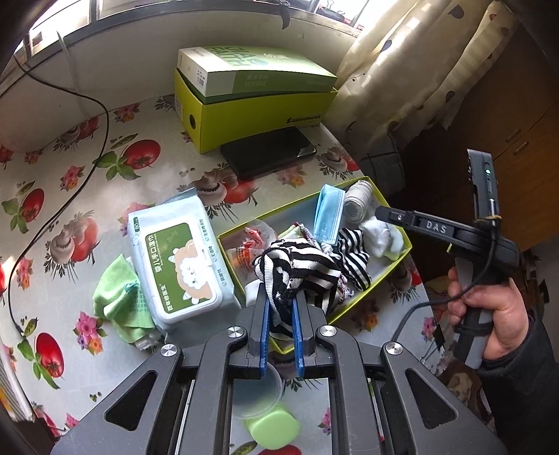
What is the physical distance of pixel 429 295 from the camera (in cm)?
79.7

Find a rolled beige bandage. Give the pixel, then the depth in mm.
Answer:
(357, 202), 295 mm

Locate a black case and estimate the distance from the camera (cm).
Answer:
(269,153), 33.8 cm

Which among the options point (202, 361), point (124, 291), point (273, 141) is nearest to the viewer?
point (202, 361)

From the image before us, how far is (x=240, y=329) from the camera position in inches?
3.18

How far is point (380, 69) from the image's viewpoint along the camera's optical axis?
0.296 meters

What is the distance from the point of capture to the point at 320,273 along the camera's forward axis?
12.3cm

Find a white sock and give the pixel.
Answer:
[382, 235]

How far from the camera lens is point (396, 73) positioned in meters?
0.303

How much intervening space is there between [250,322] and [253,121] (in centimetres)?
31.7

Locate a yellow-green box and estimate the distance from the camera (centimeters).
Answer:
(255,105), 27.8 centimeters

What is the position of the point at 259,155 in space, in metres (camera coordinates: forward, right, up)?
(0.331, -0.030, 0.128)

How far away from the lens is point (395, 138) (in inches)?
29.00

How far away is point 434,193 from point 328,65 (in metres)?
0.734

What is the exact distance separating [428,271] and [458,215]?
333 mm

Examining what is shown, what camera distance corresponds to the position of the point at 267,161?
13.02 inches

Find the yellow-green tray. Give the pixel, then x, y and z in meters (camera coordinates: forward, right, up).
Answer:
[382, 269], at (0.318, 0.170, -0.057)

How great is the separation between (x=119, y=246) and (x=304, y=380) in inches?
11.69

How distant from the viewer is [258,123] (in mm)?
323

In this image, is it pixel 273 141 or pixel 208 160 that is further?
pixel 273 141

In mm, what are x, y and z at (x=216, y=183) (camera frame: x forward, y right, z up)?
(300, -90, 75)

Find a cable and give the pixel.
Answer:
(83,184)

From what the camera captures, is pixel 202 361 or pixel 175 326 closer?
pixel 202 361
